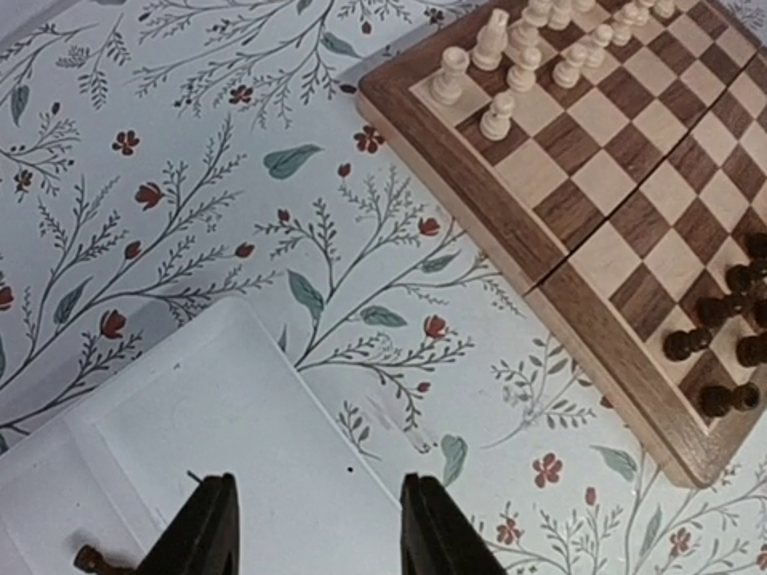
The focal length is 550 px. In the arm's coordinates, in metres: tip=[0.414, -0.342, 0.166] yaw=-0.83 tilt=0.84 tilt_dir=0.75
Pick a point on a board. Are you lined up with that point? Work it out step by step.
Board: pixel (617, 199)
Where the gripper would land, going straight down: (328, 463)
Offset right in the image ≈ 0.153 m
Offset up in the image ≈ 0.121 m
Image right, in the arm's axes = (cos(yaw), sin(yaw)) = (cos(-0.83), sin(-0.83)) = (0.675, -0.738)
Image up, in the arm's axes = (-sin(yaw), cos(yaw)) = (0.738, 0.675)
Move = offset right * image right + offset up * image up = 0.153 * (0.675, -0.738) + 0.121 * (0.738, 0.675) = (0.193, -0.031) m
Goal = tip + move = (0.414, -0.342) + (0.193, -0.031) = (0.607, -0.373) m
Length of the move = sqrt(0.193^2 + (-0.031)^2) = 0.195 m
Lined up (within 0.02 m)? 0.195 >= 0.02, so no
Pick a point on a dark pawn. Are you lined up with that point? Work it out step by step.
Dark pawn: pixel (681, 343)
Where the gripper would land, going straight down: (328, 463)
Offset right in the image ≈ 0.169 m
Offset up in the image ≈ 0.042 m
Image right, in the arm's axes = (cos(yaw), sin(yaw)) = (cos(-0.83), sin(-0.83)) = (0.675, -0.738)
Image up, in the arm's axes = (-sin(yaw), cos(yaw)) = (0.738, 0.675)
Move = offset right * image right + offset up * image up = 0.169 * (0.675, -0.738) + 0.042 * (0.738, 0.675) = (0.145, -0.096) m
Goal = tip + move = (0.414, -0.342) + (0.145, -0.096) = (0.559, -0.438) m
Length of the move = sqrt(0.145^2 + (-0.096)^2) = 0.174 m
Lined up (within 0.02 m)? 0.174 >= 0.02, so no
